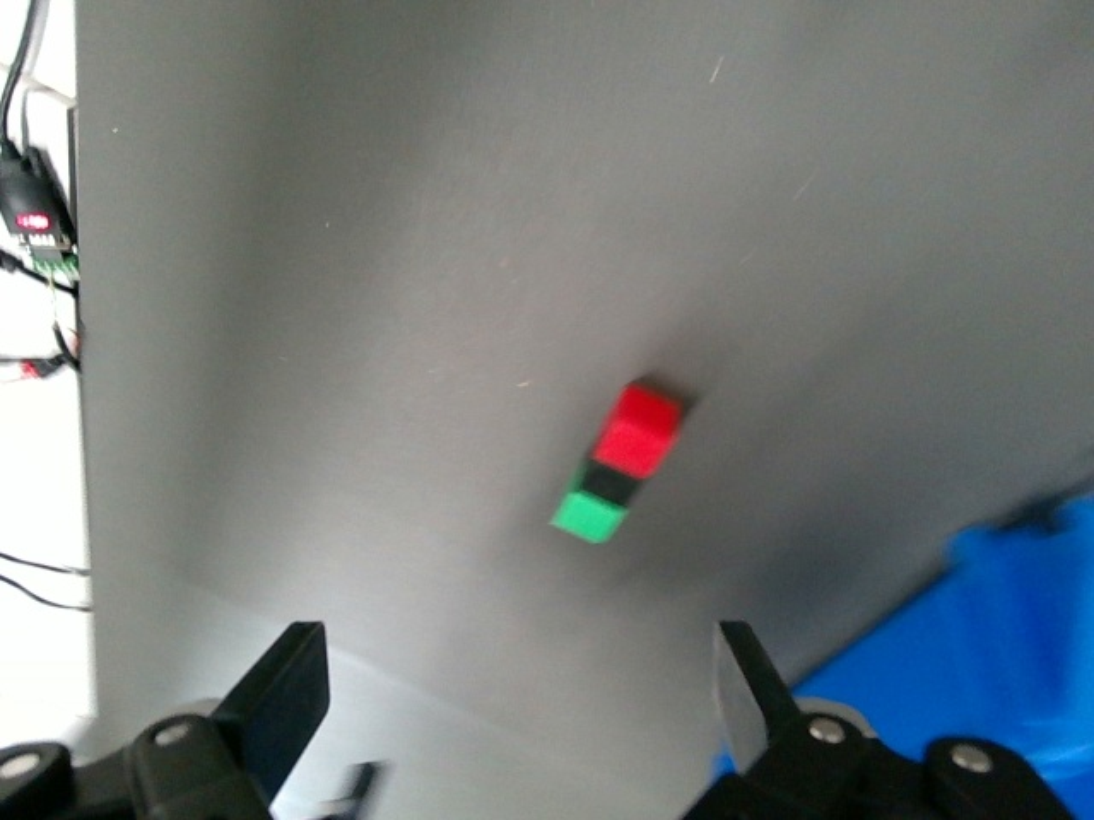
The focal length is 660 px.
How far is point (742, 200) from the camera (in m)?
0.327
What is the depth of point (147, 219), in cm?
40.0
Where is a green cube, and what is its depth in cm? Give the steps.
Location: (587, 516)
Edges: (560, 505), (615, 529)
Span in pixels = √((615 - 560)² + (529 - 505)²) = 60 px
Physical span ≈ 3.7 cm
Depth = focal length × physical span / span in pixels = 660 × 3.7 / 60 = 40.7 cm
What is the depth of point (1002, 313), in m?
0.333
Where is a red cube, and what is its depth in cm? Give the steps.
Location: (636, 439)
Edges: (621, 472), (657, 393)
Span in pixels = √((657 - 621)² + (472 - 393)²) = 87 px
Physical span ≈ 5.2 cm
Depth = focal length × physical span / span in pixels = 660 × 5.2 / 87 = 39.4 cm
